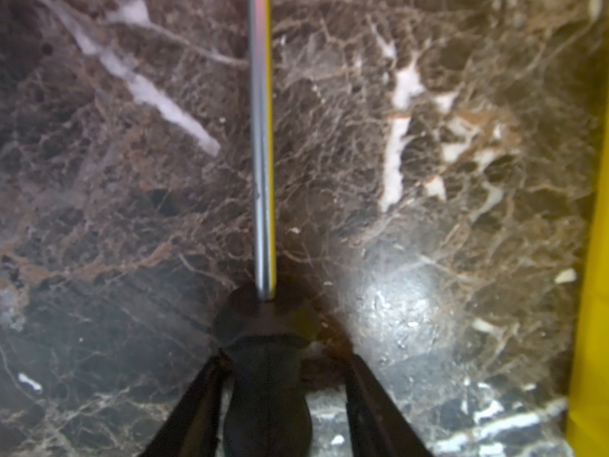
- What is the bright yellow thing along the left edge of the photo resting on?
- The bright yellow thing is along the right edge of the photo, not the left.
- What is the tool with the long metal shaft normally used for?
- It is normally used for tightening or loosening screws.
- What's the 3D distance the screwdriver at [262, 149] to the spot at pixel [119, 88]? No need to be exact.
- 45 mm.
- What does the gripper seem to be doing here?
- Picking up a screwdriver
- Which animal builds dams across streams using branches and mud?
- A beaver
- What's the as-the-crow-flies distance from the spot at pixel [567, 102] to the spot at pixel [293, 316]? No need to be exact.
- 96 mm.
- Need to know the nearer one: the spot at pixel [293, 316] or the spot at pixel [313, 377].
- The spot at pixel [293, 316].
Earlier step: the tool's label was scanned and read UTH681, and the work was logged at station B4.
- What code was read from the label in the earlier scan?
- UTH681
